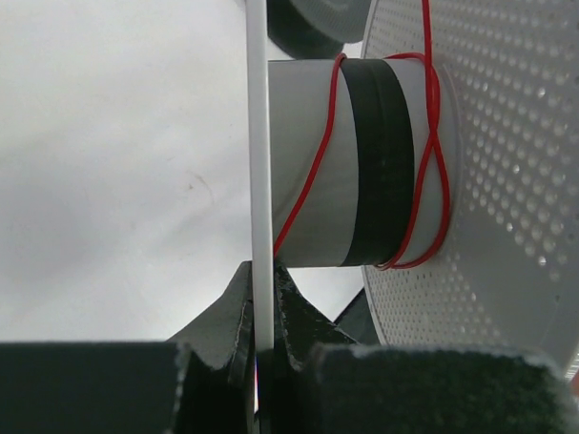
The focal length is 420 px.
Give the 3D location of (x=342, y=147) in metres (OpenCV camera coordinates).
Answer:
(0.017, -0.023, 0.138)

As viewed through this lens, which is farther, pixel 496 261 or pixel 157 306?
pixel 157 306

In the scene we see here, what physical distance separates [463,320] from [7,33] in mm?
432

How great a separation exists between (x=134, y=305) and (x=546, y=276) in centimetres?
34.9

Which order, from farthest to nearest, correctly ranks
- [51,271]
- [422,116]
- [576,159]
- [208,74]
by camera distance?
1. [208,74]
2. [51,271]
3. [422,116]
4. [576,159]

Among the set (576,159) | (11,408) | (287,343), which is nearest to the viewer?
(11,408)

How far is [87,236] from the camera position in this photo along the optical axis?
1.190ft

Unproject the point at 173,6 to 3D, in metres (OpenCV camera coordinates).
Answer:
(-0.140, -0.252, 0.487)

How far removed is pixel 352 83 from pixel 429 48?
0.035 m

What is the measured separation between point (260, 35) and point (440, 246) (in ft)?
0.336

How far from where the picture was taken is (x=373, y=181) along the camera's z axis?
139 mm

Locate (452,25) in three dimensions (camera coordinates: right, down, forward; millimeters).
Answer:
(55, -65, 143)

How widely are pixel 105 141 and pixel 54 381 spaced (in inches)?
16.06

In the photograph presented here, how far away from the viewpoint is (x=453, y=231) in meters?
0.143

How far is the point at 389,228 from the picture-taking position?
0.470ft

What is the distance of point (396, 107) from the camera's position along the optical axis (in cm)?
14.3

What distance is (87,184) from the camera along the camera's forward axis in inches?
14.70

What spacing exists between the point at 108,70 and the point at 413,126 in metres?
0.373

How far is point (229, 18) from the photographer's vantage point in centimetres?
54.1

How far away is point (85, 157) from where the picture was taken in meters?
0.378

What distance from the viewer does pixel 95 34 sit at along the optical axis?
414mm

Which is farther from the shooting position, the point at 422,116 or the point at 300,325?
the point at 422,116

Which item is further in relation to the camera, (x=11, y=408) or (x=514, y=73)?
(x=514, y=73)
